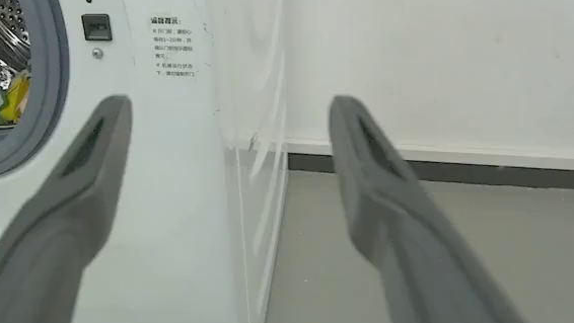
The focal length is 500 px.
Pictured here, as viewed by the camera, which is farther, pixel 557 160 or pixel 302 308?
pixel 557 160

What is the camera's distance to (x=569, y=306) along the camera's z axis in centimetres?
77.2

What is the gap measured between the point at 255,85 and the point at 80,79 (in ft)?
0.653

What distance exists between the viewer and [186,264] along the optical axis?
1.541 feet

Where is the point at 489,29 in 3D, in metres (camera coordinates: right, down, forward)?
(0.327, -0.216, 0.833)

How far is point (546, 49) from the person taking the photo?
84.1 cm

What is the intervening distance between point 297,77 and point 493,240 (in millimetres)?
418

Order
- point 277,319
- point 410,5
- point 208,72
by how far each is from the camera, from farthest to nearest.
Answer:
1. point 410,5
2. point 277,319
3. point 208,72

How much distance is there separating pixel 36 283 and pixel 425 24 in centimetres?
85.0

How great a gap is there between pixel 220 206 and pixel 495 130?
2.176 feet

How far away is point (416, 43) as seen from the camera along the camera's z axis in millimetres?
856

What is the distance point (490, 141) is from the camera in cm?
94.1

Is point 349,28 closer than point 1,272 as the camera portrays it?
No

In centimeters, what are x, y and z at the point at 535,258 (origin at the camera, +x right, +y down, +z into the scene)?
(37.7, 14.4, 84.2)

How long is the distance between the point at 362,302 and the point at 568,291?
29.3 cm

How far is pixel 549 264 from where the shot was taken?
2.730 ft

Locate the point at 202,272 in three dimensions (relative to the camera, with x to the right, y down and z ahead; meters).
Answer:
(-0.079, 0.102, 0.473)

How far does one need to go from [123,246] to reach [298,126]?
555mm

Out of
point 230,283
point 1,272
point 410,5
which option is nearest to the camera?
point 1,272

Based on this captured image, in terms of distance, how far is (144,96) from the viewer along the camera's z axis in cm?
37.3

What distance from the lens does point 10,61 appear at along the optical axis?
0.698 metres

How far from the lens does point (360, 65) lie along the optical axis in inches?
34.98

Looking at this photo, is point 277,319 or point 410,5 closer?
point 277,319
